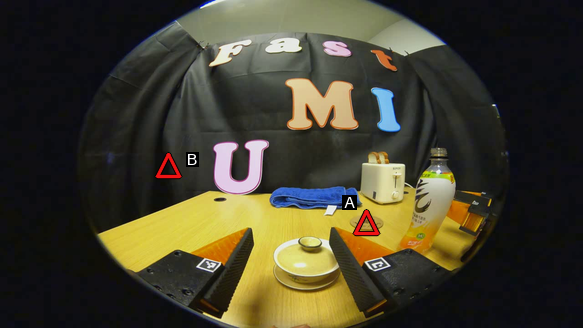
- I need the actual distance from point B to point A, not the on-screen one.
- 86.8 cm.
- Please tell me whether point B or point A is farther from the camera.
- Point B.
